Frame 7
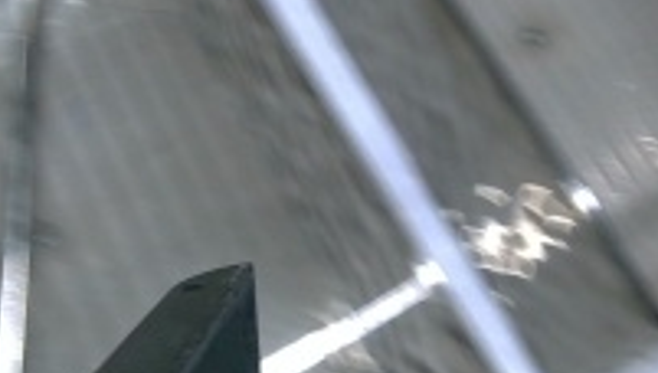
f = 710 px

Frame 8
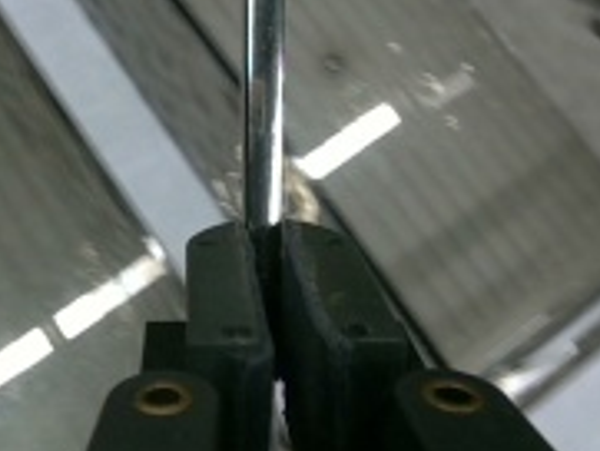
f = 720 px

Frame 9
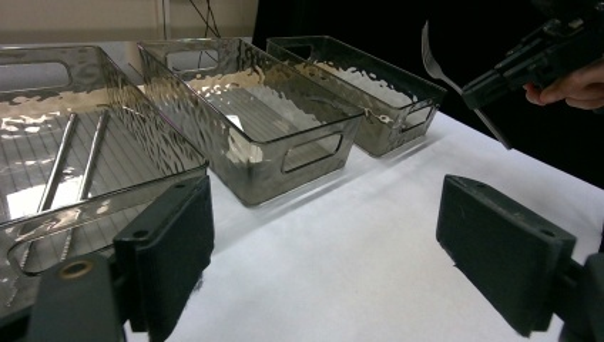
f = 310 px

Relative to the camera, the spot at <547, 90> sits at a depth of 31.7 cm.
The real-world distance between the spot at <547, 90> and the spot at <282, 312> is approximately 33.9 cm.
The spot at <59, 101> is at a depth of 36.3 cm.
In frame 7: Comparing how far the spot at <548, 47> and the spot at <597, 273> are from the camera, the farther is the spot at <548, 47>.
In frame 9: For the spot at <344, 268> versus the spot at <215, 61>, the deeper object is the spot at <215, 61>.
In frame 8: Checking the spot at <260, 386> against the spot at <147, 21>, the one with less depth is the spot at <260, 386>.
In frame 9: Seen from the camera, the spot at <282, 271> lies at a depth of 25.4 cm.
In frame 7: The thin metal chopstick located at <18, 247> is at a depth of 23.3 cm.
